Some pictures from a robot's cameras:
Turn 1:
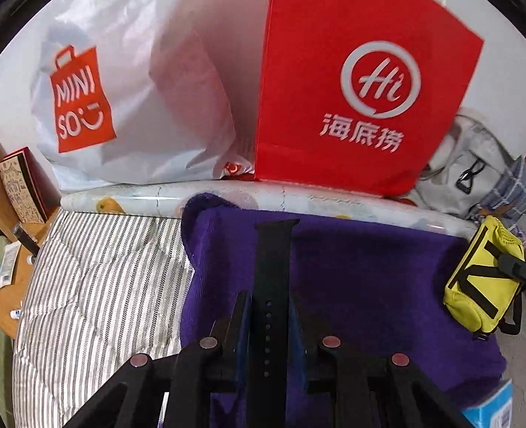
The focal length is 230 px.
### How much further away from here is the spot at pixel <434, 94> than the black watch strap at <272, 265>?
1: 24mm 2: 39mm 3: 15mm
2

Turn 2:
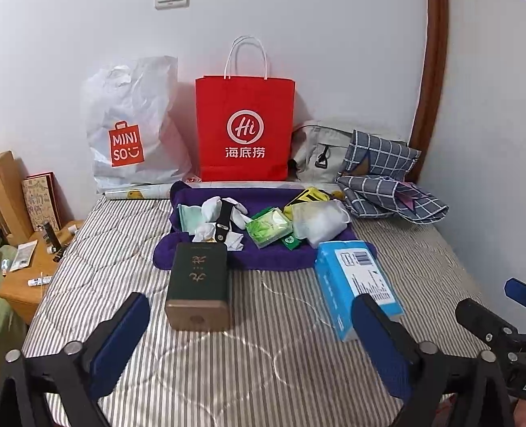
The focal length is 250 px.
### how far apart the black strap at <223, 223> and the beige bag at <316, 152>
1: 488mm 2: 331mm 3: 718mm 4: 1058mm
2

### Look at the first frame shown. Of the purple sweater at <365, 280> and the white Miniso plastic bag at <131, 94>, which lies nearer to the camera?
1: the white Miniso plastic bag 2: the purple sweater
1

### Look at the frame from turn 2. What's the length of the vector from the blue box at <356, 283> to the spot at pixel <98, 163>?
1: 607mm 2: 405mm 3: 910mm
1

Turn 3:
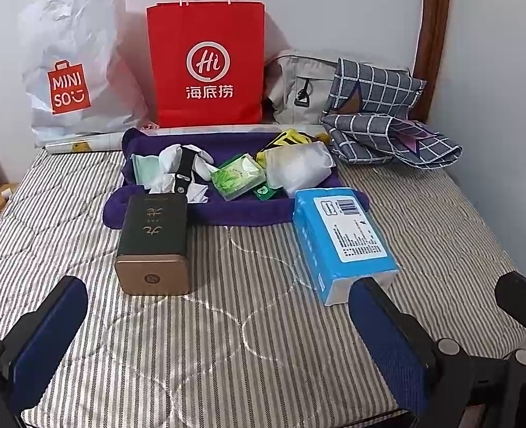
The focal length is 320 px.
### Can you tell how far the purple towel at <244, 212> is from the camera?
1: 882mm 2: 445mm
2

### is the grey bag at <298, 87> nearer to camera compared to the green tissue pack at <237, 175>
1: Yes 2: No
2

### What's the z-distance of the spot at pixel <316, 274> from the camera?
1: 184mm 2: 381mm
2

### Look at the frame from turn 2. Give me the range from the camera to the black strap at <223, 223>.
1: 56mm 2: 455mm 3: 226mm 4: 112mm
2

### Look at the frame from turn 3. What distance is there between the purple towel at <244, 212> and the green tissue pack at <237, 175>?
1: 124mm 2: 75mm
2

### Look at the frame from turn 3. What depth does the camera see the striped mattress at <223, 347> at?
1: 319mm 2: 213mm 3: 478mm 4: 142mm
1

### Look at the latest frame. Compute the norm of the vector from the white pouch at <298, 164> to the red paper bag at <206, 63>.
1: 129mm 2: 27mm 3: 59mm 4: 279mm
4

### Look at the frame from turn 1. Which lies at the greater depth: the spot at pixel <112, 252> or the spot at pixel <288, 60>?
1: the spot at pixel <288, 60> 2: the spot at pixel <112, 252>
2

